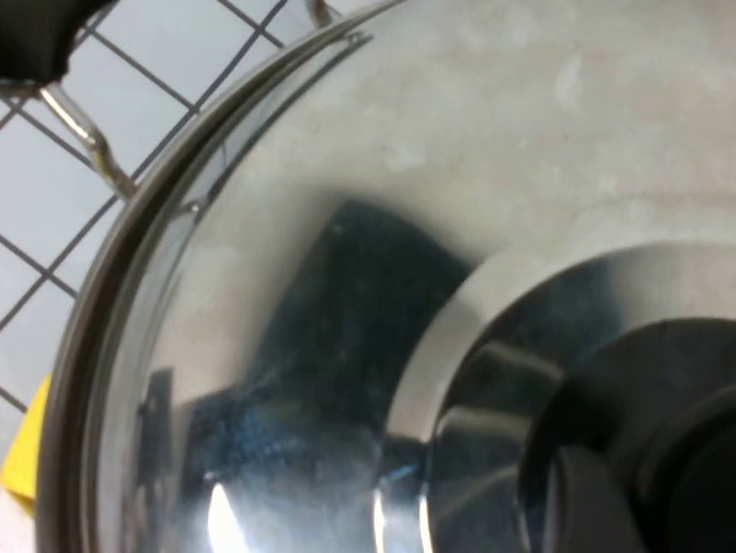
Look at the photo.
### Depth reading at point <185, 7>? [m]
0.348 m

### Give the pixel coordinates of the lid.
<515, 132>

